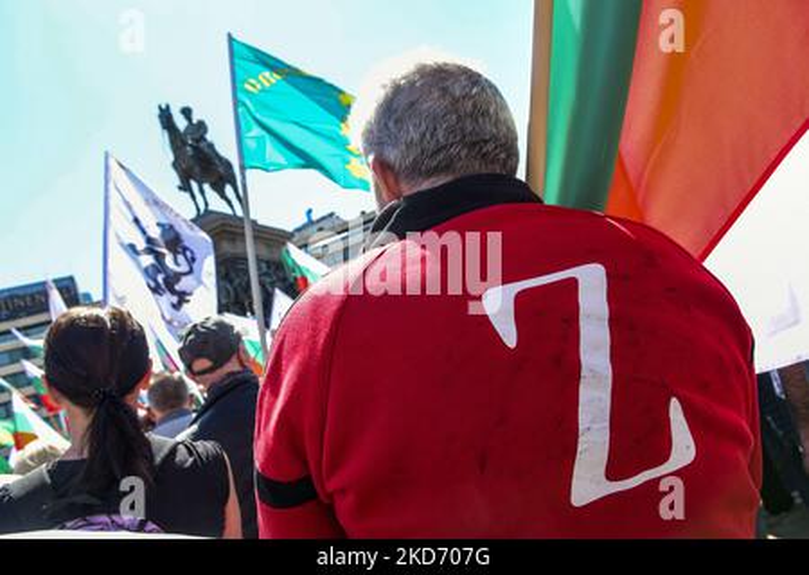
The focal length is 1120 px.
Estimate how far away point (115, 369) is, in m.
2.67
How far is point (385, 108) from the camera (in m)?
2.28
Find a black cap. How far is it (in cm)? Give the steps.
Position in the image: (209, 344)
Edge pixels: (180, 358), (234, 329)
Size in pixels = sqrt((234 - 180)^2 + (358 - 329)^2) = 61 px
Actual size: about 20.1 cm
Distance = focal length * actual size / size in pixels = 1120 * 20.1 / 61 = 369.0 cm
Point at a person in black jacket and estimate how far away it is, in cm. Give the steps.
Position in the image: (225, 403)
Edge pixels: (207, 318), (254, 538)
Size in pixels = sqrt((254 - 207)^2 + (538 - 318)^2) = 225 px
Actual size: about 69.6 cm
Distance = focal length * actual size / size in pixels = 1120 * 69.6 / 225 = 346.5 cm
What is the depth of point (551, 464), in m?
2.03
